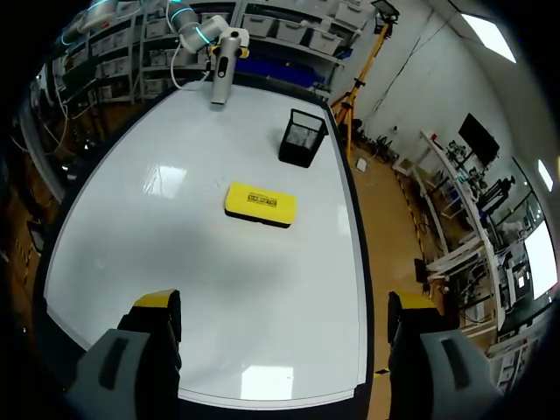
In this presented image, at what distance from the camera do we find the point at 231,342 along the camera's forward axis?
184 millimetres

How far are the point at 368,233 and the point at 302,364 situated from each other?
4.679ft

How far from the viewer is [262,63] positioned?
1.36 metres

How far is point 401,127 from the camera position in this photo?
2.19 m

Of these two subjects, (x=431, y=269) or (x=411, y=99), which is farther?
(x=411, y=99)

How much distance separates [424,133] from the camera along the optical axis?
1.66m

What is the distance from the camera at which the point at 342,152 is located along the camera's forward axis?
491 millimetres

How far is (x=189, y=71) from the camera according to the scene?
1.38m

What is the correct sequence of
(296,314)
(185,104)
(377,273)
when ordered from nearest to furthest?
1. (296,314)
2. (185,104)
3. (377,273)

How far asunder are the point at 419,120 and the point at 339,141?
2.72 m

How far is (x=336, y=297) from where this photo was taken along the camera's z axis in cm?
25.7

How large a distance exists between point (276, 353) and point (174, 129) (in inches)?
19.52

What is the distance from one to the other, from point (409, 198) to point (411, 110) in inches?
53.33

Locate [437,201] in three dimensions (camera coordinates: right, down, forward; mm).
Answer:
(2484, -203, 2220)

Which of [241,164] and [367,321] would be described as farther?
[241,164]

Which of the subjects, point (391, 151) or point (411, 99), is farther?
point (391, 151)

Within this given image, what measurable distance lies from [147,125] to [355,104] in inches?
97.98

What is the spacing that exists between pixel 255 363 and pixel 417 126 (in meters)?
3.28

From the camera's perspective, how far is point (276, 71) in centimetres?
142.4

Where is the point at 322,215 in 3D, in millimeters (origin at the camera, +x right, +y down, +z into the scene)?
(70, 3, 337)

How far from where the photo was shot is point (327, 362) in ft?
0.64

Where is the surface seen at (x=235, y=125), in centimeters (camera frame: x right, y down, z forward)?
(-12.6, -22.9, 42.6)

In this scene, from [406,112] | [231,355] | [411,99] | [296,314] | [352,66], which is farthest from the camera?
[406,112]
